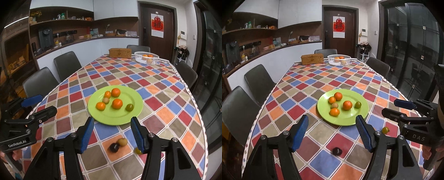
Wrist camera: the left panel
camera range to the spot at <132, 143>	0.222 meters
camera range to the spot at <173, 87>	0.429 meters
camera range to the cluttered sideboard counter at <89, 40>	1.394 meters
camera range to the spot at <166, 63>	0.796 meters
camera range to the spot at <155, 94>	0.388 meters
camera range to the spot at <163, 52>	1.802 meters
